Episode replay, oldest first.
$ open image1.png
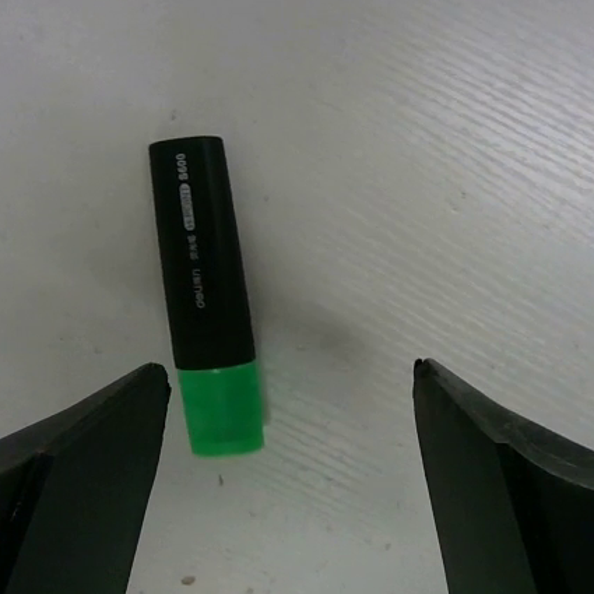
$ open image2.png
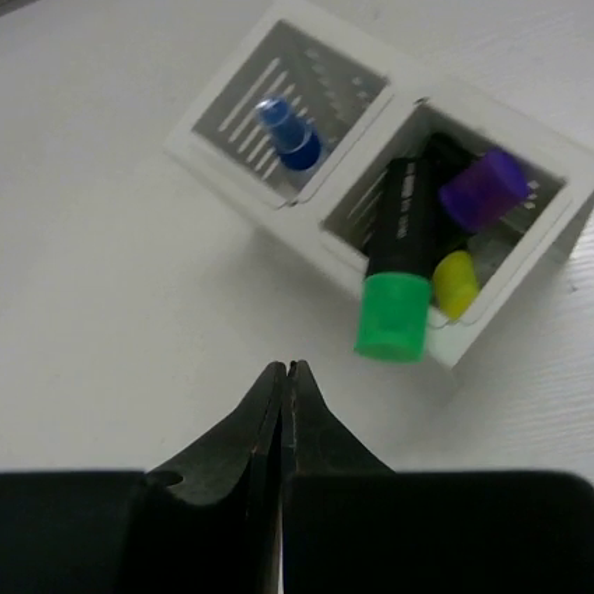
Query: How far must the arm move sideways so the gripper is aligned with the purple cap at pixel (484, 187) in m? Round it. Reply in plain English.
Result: Lining my fingers up with the purple cap at pixel (484, 187) takes a sideways move of 0.08 metres to the right.
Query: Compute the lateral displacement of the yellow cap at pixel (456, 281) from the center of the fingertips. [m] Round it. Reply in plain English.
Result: In the left-right direction, the yellow cap at pixel (456, 281) is displaced from the claw by 0.07 metres to the right.
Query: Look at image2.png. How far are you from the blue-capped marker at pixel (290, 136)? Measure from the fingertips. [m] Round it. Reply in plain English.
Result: The blue-capped marker at pixel (290, 136) sits 0.14 metres from the gripper's fingertips.
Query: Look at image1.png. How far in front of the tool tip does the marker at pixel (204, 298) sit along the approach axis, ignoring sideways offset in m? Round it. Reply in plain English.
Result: The approach depth from the fingertips to the marker at pixel (204, 298) is about 0.03 metres.
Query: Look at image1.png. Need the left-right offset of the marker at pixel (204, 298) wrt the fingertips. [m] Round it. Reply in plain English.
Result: Laterally, the marker at pixel (204, 298) lies away from the gripper tips by 0.03 metres to the left.
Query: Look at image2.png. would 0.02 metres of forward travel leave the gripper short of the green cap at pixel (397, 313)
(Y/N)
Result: Y
